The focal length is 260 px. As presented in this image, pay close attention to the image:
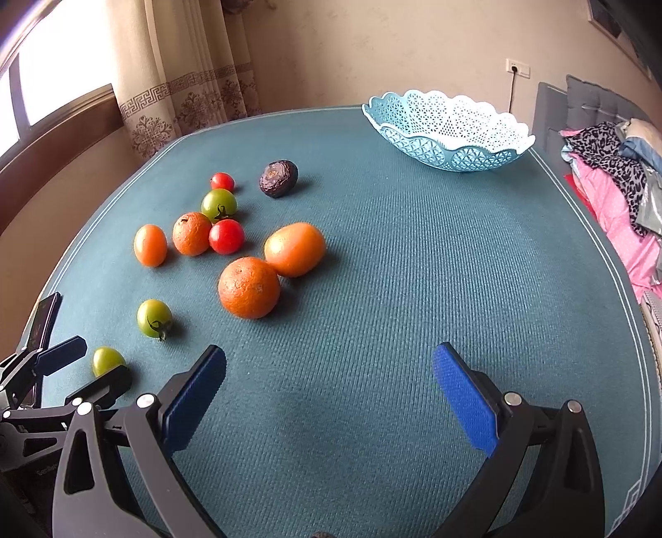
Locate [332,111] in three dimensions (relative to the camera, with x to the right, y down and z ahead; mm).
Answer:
(10, -343, 461)

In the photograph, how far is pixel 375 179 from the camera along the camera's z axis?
25.0 centimetres

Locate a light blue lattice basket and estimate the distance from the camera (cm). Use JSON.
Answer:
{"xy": [449, 128], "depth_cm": 30.7}

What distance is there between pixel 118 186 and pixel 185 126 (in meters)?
0.304

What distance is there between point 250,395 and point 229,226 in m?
0.128

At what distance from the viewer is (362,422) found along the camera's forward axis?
114 mm

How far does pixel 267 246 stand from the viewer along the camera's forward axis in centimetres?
16.6

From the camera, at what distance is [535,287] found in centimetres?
14.4

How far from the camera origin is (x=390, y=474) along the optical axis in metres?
0.094

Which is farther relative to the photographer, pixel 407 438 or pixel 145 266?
pixel 145 266

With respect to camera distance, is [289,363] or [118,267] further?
[118,267]

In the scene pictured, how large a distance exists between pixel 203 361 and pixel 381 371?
0.091m

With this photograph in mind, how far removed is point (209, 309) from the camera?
0.557 ft

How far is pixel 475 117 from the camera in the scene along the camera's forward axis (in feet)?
0.927

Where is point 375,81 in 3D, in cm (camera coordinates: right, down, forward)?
(26.5, -106.4, 110.4)

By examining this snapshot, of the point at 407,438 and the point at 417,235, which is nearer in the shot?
the point at 407,438

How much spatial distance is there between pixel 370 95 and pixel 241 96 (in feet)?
2.355

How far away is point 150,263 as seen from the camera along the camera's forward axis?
19.4 cm
